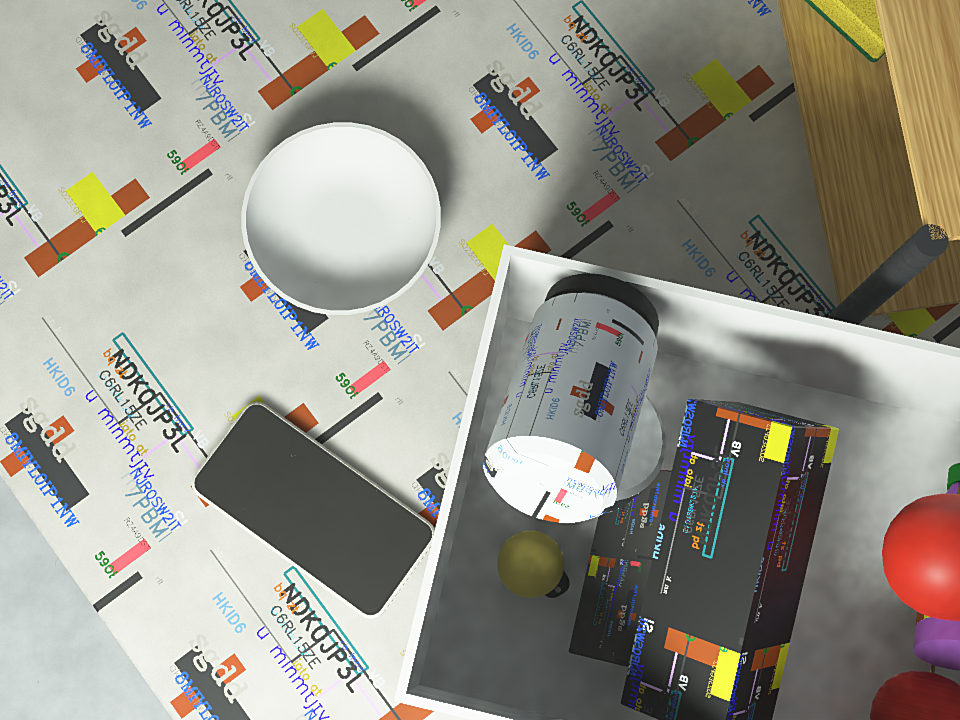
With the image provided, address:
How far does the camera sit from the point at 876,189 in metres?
1.04

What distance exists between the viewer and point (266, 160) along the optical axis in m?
1.02

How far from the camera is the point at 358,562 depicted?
99.2cm

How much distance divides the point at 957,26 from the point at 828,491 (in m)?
0.32

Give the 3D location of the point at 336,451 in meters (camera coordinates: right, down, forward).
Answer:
(-0.096, 0.061, 1.014)

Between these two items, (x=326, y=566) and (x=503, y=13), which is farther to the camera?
(x=503, y=13)

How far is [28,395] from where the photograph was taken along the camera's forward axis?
1021mm

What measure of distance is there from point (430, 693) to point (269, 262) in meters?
0.31

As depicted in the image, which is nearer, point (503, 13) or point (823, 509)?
point (823, 509)

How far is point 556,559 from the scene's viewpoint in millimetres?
960

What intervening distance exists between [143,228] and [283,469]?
7.67 inches

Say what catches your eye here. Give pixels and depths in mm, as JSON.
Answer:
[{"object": "phone", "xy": [314, 509], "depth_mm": 999}, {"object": "box", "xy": [728, 563], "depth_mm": 847}]

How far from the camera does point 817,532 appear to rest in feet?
3.28

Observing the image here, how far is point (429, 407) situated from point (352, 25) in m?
0.28

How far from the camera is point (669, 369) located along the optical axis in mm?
1020

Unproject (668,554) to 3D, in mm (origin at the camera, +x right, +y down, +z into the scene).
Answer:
(108, 111, 869)

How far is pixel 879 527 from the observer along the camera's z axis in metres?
1.00
